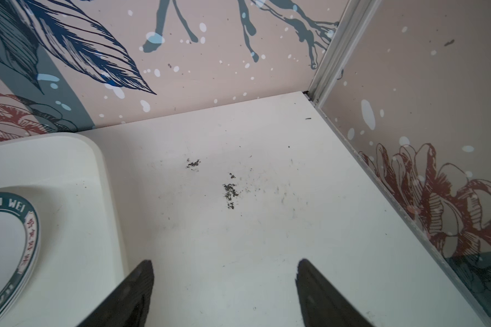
Aligning with the green-rimmed plate located at (x=4, y=269). Lateral correction? Vertical correction?
Answer:
28.2 centimetres left, then 13.4 centimetres down
How far should I advance the hand so its fingertips are level with the green-rimmed plate located at (x=4, y=269)?
Answer:
~9.7 centimetres
